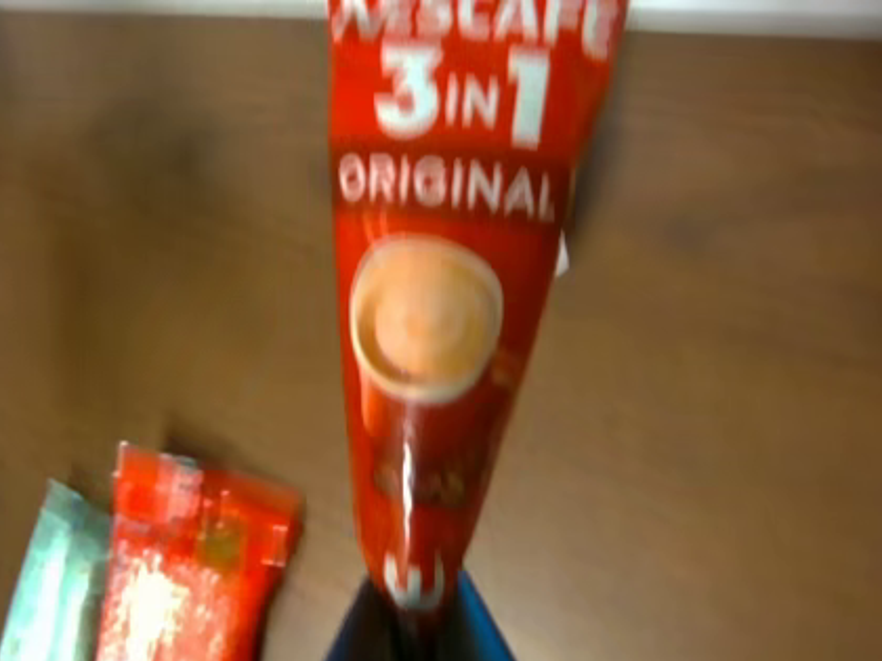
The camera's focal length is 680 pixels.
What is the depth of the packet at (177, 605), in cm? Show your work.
Real span: about 9.2 cm
Edges: (105, 597), (261, 616)
Span in pixels = sqrt((261 - 105)^2 + (616 - 597)^2) = 157 px
Distance from the camera = focal length * real span / span in pixels = 680 * 9.2 / 157 = 39.8 cm
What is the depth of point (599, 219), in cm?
34.5
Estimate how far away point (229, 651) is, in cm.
36.7
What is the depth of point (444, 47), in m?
0.06
